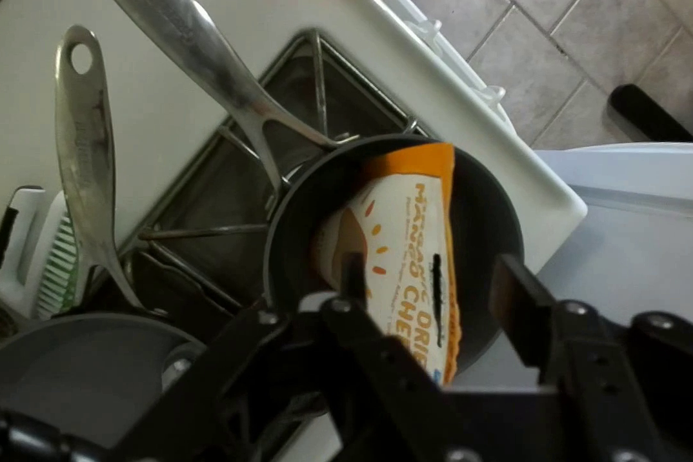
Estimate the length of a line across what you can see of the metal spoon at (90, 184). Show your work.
True span ≈ 13.2 cm
Endpoints: (65, 33), (104, 269)
Apparent span = sqrt((104 - 65)^2 + (269 - 33)^2) = 239 px
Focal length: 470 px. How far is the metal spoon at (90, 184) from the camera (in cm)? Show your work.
Distance = focal length * true span / apparent span = 470 * 13.2 / 239 = 26.0 cm
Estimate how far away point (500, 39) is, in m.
1.364
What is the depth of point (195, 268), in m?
0.394
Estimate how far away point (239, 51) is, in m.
0.366
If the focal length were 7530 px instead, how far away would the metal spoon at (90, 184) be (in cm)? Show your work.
Distance = focal length * true span / apparent span = 7530 * 13.2 / 239 = 415.9 cm
